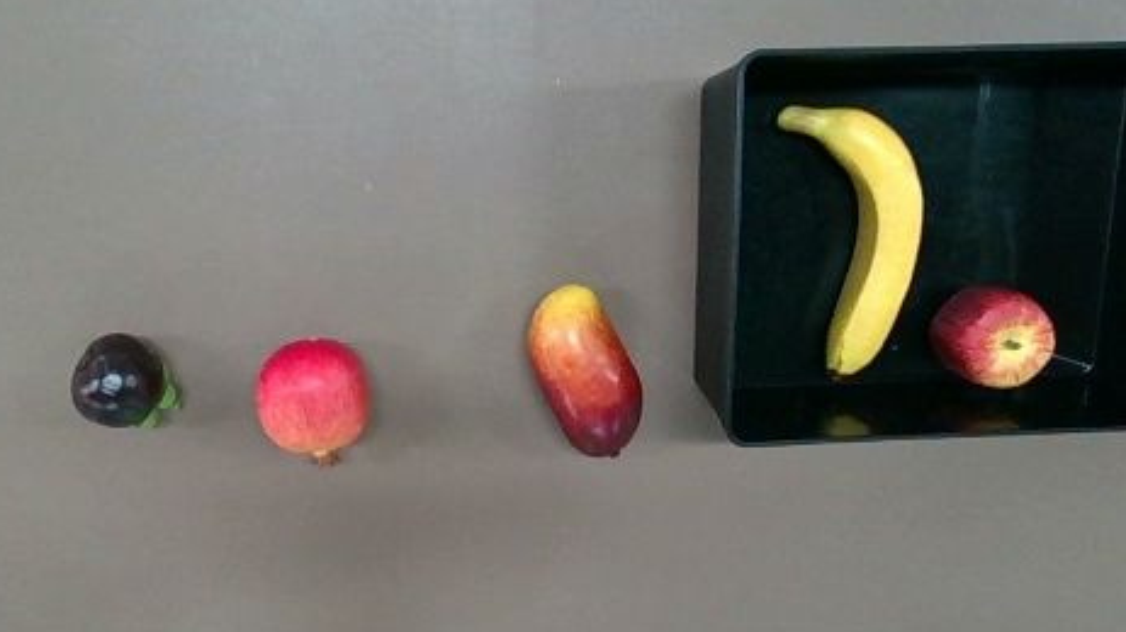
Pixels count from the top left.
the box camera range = 0.656 meters
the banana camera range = 0.608 meters
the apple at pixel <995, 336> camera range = 0.619 meters
